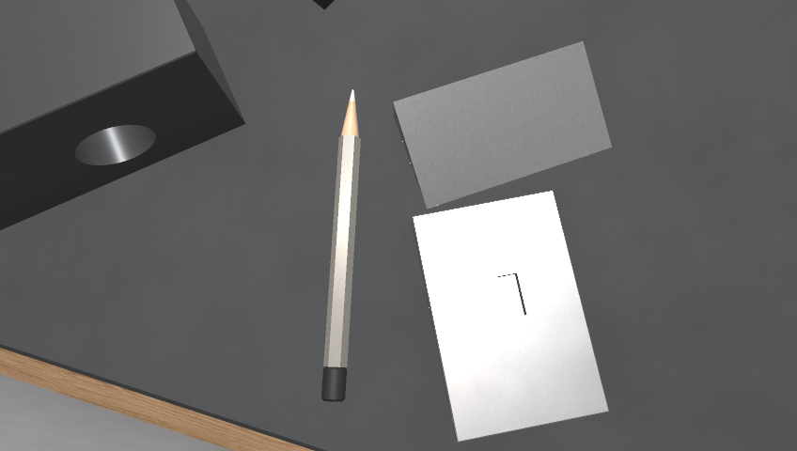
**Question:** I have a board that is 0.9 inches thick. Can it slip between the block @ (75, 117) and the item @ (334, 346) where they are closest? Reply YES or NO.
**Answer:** YES.

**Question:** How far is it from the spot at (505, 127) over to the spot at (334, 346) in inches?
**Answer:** 5.0

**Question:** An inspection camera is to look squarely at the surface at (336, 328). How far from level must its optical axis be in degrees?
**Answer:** 90

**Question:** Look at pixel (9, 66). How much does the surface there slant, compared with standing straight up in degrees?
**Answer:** 90

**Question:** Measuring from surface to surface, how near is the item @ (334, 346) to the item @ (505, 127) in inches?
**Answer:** 0.7

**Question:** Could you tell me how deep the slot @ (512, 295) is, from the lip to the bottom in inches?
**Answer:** 0.2

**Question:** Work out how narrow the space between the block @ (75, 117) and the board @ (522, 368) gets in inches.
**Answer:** 3.7

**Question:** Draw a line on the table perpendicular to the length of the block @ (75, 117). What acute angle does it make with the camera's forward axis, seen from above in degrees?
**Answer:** 25

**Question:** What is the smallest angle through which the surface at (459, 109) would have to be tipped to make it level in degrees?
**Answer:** 19

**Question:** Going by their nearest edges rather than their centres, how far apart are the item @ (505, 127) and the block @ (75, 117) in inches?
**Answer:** 2.8

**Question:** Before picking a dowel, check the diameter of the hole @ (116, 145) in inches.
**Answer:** 1.3

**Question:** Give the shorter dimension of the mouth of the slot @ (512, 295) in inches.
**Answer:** 0.3

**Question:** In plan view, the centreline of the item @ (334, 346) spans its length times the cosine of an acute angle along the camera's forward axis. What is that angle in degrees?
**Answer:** 3

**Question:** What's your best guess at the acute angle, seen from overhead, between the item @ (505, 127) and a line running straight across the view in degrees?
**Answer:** 19

